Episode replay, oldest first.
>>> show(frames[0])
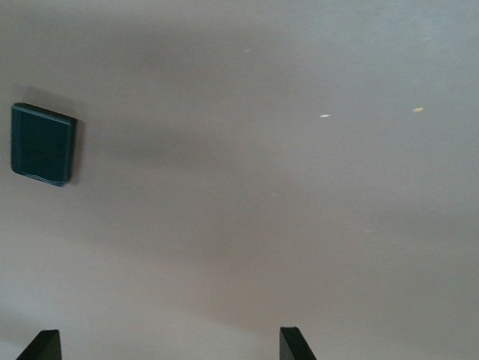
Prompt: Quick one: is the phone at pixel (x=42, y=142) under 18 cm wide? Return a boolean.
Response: True

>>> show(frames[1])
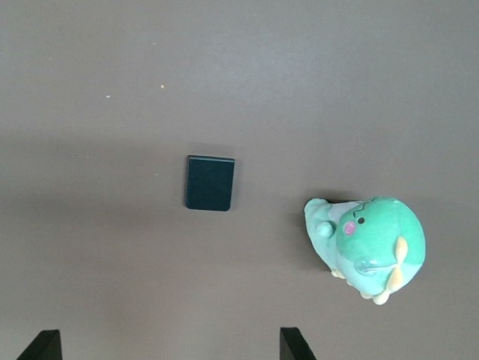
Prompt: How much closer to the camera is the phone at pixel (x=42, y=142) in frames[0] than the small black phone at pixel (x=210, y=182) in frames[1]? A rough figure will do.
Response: 16 cm

